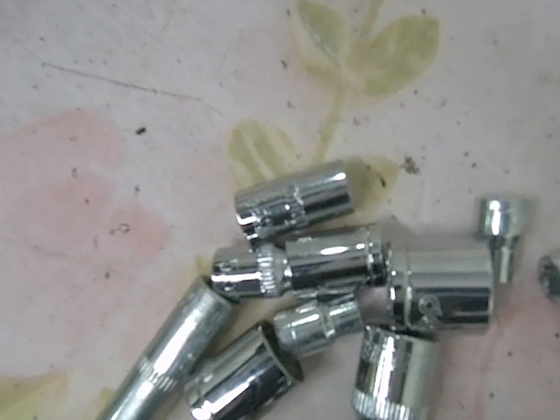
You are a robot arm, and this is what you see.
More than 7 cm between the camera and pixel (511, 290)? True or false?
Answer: True.
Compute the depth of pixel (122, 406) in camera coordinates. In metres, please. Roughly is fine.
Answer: 0.11
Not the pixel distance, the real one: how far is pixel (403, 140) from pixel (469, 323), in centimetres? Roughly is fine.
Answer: 4
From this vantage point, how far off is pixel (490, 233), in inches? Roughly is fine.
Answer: 4
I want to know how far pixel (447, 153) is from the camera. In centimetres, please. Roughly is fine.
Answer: 11
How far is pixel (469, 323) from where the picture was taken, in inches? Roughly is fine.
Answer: 4
